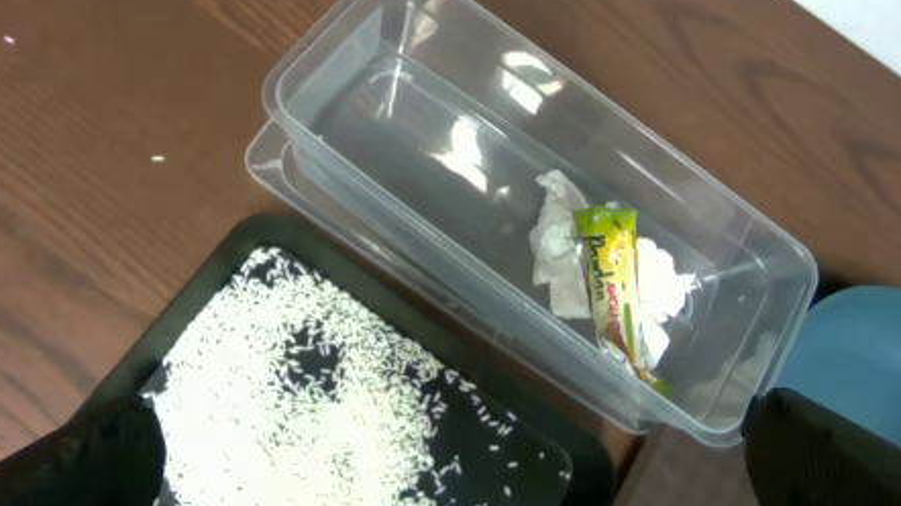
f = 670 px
What is the forward (approach-axis) distance from the jaw tips to the black tray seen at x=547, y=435 (centimetres)?
Answer:
24 cm
which way in the cam pic up or down so the jaws face the black tray
Answer:
down
left or right for the black tray
Answer:
right
